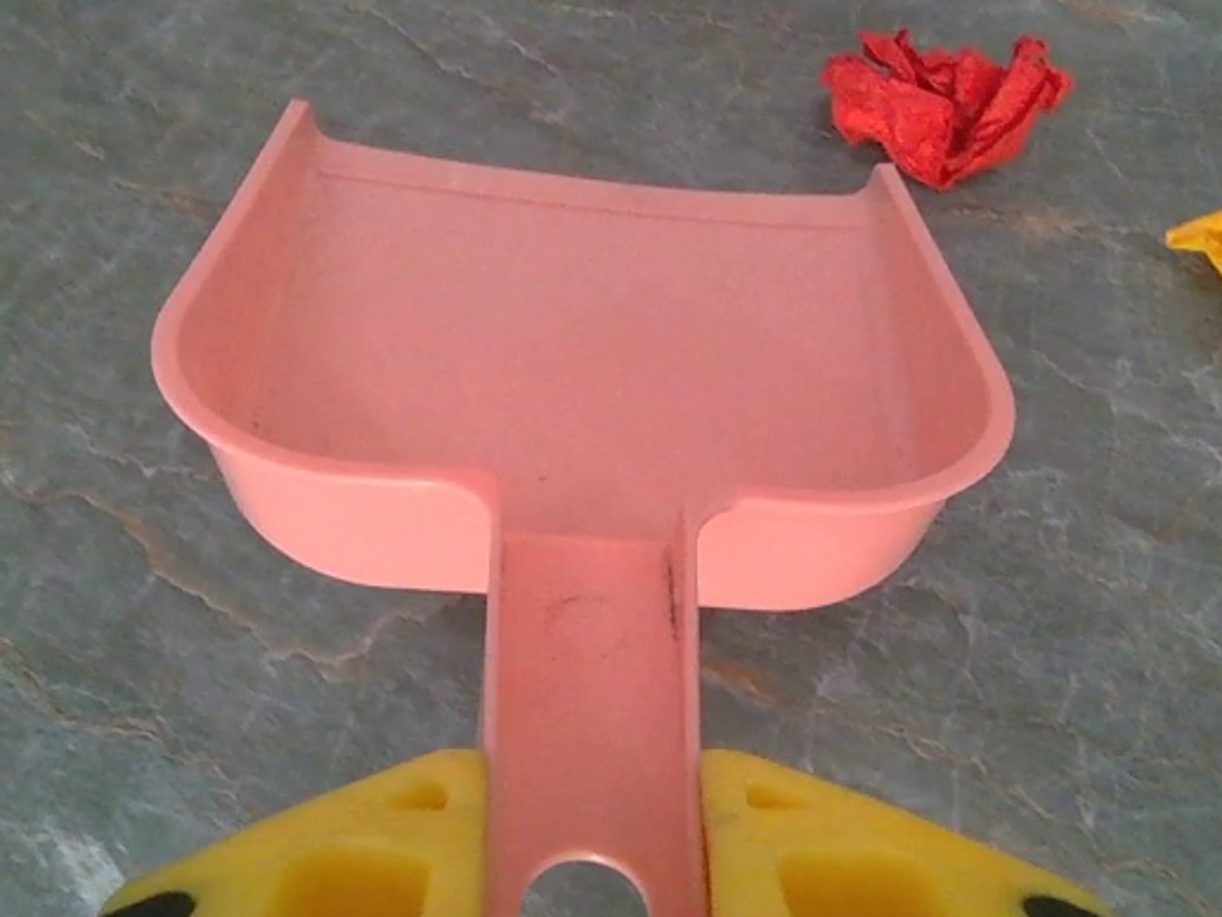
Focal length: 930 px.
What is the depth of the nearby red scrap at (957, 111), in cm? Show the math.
True span ≈ 5.9 cm
Opposite edges: (831, 107), (1039, 115)
Span in the image = sqrt((1039 - 831)^2 + (115 - 107)^2) = 208 px
Depth = focal length * true span / span in the image = 930 * 5.9 / 208 = 26.4 cm
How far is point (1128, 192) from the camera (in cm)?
28.2
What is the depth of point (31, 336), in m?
0.276
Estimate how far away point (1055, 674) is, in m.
0.219
